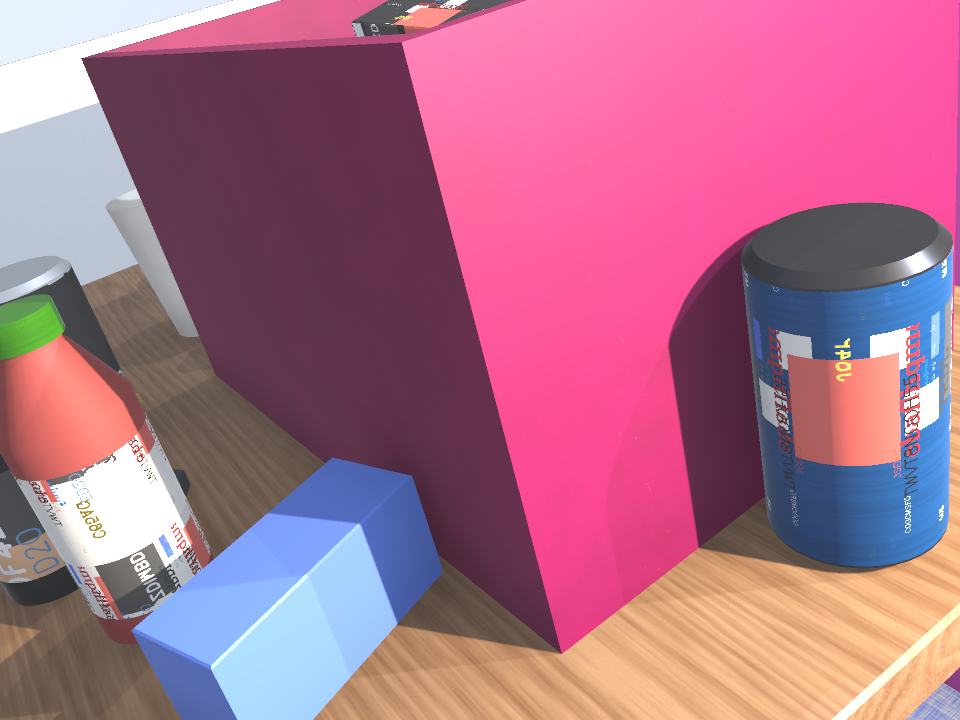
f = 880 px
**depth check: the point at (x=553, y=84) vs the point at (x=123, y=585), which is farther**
The point at (x=123, y=585).

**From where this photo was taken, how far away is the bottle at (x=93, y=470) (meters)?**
Approx. 0.347 meters.

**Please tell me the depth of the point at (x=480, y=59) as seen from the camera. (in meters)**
Approx. 0.239 meters.

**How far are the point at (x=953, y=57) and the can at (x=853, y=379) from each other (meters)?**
Approx. 0.177 meters.

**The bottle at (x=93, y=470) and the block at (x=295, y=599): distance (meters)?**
Approx. 0.103 meters.

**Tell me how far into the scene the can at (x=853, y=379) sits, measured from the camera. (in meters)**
Approx. 0.285 meters.

